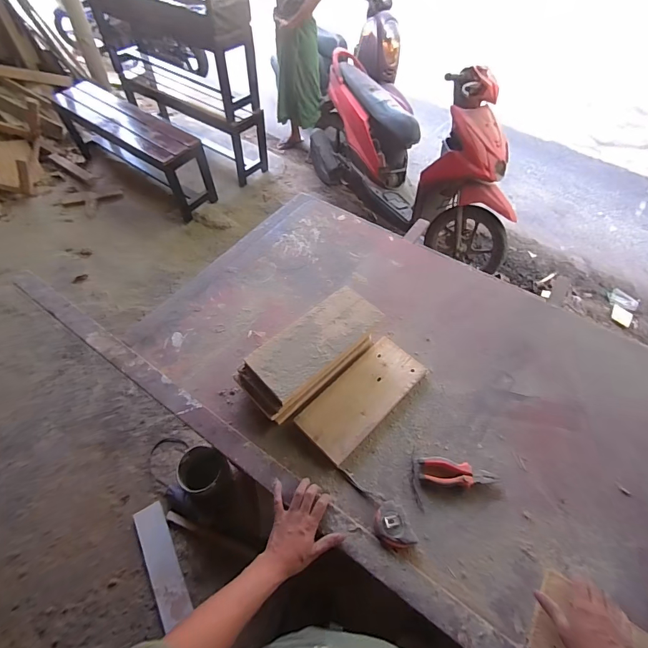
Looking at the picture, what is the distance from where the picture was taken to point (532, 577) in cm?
66.6

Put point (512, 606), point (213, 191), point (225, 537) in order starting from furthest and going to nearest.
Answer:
point (213, 191) > point (225, 537) > point (512, 606)

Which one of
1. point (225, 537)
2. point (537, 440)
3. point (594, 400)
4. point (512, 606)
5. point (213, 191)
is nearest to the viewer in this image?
point (512, 606)

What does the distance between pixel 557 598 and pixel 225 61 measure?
283.5 cm

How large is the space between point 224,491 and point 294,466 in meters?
0.86

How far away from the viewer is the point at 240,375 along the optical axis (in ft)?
2.71

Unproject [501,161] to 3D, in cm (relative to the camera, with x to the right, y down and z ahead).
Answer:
(96.1, -88.0, 196.4)

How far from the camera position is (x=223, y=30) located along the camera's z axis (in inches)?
80.98

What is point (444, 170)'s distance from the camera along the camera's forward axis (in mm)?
2093

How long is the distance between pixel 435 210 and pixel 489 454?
1.87 meters

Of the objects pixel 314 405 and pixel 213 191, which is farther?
pixel 213 191

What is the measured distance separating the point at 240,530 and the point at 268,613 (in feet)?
0.95

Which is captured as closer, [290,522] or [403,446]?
[290,522]

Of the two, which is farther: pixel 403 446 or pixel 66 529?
pixel 66 529

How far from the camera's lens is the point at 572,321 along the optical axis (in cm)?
101.6

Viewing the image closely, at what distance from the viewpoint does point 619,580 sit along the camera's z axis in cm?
67.4

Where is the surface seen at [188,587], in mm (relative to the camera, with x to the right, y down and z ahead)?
(-531, 1033, 1426)

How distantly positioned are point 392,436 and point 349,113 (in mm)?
2227

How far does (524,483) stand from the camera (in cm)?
76.5

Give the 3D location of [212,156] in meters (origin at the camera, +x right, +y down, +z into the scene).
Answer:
(-0.799, -1.202, 2.604)

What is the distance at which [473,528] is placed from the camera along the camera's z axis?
711 mm

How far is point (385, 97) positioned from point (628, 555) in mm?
2534

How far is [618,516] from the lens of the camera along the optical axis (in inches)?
29.09
